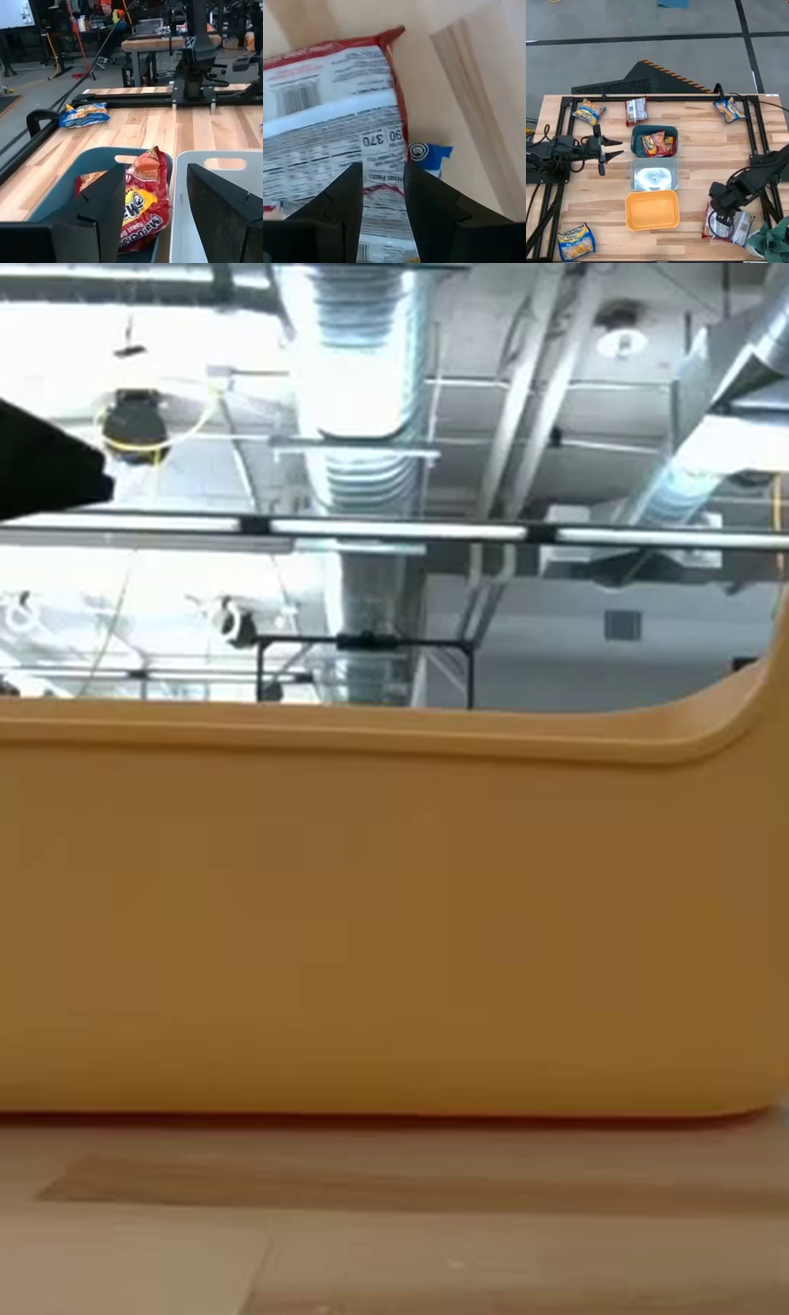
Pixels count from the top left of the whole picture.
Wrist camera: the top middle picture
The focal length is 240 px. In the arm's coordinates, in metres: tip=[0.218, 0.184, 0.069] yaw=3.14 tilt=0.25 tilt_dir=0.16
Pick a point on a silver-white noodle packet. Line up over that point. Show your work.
Silver-white noodle packet: at (315, 125)
Going straight down, the gripper lands at: (387, 164)
Offset right in the image ≈ -0.036 m
Offset up in the image ≈ 0.018 m
Image right, in the arm's axes = (cos(yaw), sin(yaw)) = (cos(3.14), sin(3.14)) = (-1.000, 0.002)
Image up, in the arm's axes = (-sin(yaw), cos(yaw)) = (-0.002, -1.000)
Move = offset right · image right + offset up · image up = -0.036 · (-1.000, 0.002) + 0.018 · (-0.002, -1.000) = (0.036, -0.018) m
Goal = tip + move = (0.218, 0.184) + (0.036, -0.018) = (0.254, 0.166) m
Distance to move = √(0.036² + (-0.018)²) = 0.040 m
Lined up to begin with (within 0.02 m)? 0.040 ≥ 0.02, so no
